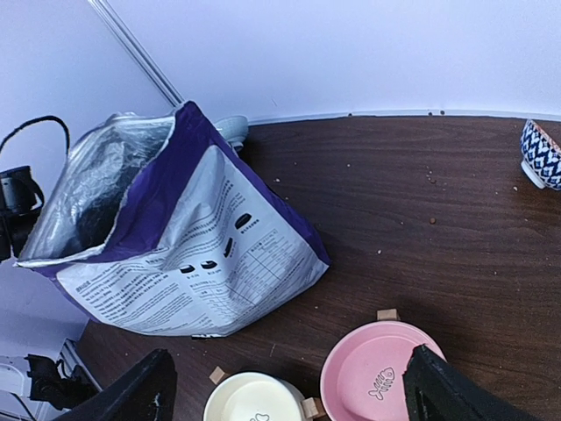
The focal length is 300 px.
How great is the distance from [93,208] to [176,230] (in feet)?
0.338

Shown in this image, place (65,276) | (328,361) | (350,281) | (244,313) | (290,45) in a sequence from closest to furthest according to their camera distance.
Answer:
(65,276), (328,361), (244,313), (350,281), (290,45)

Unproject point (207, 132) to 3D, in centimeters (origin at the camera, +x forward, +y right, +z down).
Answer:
(21.1, -5.8, -5.7)

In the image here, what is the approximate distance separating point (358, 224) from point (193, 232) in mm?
267

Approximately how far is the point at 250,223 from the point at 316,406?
0.205 meters

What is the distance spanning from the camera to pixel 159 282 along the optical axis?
27.0cm

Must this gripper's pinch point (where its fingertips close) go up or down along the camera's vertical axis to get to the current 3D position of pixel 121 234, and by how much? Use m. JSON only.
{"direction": "up", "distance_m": 0.038}

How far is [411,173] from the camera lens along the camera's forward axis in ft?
1.440

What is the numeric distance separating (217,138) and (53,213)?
16.4 cm

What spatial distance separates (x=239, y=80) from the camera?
666 mm

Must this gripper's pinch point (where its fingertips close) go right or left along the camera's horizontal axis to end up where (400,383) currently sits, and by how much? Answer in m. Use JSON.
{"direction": "right", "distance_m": 0.118}

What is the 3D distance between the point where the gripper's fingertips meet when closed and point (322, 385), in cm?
21.7

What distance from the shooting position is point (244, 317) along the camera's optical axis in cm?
31.7

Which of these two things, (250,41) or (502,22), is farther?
(250,41)

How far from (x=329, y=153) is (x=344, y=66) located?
0.176 meters

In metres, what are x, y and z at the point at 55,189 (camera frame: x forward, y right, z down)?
(0.205, -0.199, -0.017)

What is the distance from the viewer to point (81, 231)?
0.234 m

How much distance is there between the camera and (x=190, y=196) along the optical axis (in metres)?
0.211

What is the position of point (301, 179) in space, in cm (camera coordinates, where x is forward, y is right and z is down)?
(53.8, 2.9, -5.3)

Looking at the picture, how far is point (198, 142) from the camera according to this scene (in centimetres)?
20.7

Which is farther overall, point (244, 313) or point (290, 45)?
point (290, 45)

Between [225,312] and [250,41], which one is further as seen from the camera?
[250,41]

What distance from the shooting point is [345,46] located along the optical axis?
488mm

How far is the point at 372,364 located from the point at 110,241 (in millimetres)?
278

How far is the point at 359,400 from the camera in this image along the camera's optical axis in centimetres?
26.4

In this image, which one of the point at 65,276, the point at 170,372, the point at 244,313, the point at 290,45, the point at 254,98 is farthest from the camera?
the point at 254,98

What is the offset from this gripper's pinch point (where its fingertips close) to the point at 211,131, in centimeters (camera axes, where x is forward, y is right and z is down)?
(12.3, -5.7, -11.3)
